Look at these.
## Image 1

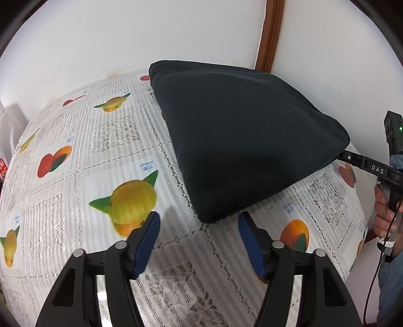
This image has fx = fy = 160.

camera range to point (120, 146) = 195mm
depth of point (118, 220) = 133mm
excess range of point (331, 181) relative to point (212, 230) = 51mm
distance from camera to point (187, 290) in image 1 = 101mm
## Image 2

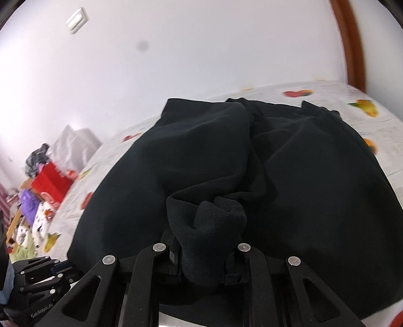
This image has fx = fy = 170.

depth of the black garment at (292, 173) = 141mm
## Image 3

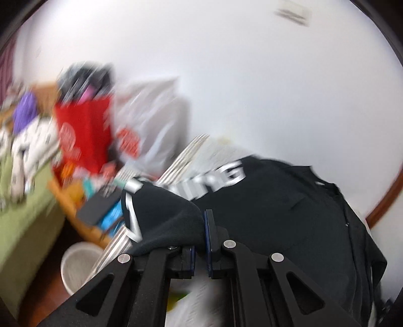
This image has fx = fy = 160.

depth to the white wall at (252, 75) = 371mm
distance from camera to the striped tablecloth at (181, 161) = 380mm
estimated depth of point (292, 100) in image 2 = 323mm
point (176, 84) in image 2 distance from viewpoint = 476mm
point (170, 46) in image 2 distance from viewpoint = 400mm
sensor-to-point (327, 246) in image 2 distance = 86mm
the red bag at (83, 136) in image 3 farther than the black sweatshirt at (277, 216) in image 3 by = 129mm
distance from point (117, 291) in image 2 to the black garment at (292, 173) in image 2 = 161mm
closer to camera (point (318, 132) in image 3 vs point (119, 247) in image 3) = point (119, 247) in image 3
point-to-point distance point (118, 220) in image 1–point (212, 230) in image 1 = 92mm
